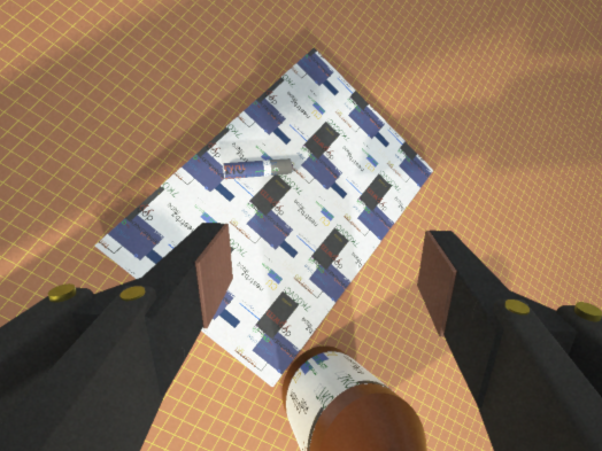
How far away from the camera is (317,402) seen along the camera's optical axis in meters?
0.17

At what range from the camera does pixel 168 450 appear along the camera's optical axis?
20.3 centimetres

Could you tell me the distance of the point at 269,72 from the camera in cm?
23.7

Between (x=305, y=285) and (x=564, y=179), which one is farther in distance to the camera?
(x=564, y=179)

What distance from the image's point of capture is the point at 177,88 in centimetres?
22.0

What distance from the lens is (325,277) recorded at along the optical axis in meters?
0.22

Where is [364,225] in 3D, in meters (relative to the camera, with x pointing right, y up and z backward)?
(0.048, 0.000, -0.232)

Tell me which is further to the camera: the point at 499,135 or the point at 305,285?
the point at 499,135

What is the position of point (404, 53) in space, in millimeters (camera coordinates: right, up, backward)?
(93, 154, -268)

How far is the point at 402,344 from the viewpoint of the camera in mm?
245

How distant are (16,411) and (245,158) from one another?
0.596ft

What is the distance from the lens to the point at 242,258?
0.689 ft

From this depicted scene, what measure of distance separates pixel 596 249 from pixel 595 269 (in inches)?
0.80

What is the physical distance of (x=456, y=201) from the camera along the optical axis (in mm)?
268

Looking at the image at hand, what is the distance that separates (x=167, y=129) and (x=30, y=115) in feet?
0.24
